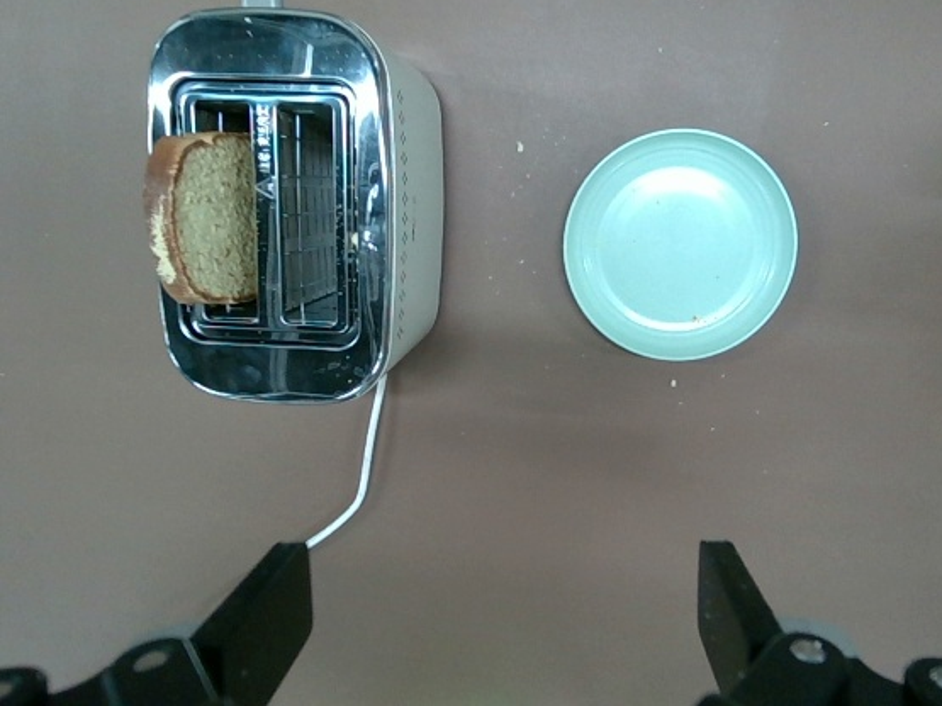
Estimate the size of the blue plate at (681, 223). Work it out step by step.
Real span ~ 19.8 cm
Opposite edges: (564, 245), (796, 245)
Apparent span = 796 - 564 = 232 px
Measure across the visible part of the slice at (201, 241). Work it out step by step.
Real span ~ 10.0 cm
Opposite edges: (201, 133), (201, 302)
Apparent span = 302 - 133 = 169 px
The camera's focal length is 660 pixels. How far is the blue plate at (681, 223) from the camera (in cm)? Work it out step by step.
Depth = focal length * real span / apparent span = 660 * 19.8 / 232 = 56.3 cm
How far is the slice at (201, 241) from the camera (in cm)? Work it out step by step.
Depth = focal length * real span / apparent span = 660 * 10.0 / 169 = 39.1 cm
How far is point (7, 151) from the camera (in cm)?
59.2
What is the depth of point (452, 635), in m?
0.660
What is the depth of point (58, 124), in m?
0.586
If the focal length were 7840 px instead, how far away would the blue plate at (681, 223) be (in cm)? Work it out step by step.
Depth = focal length * real span / apparent span = 7840 * 19.8 / 232 = 669.1 cm
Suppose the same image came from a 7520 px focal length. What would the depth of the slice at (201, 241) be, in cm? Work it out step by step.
Depth = focal length * real span / apparent span = 7520 * 10.0 / 169 = 445.0 cm
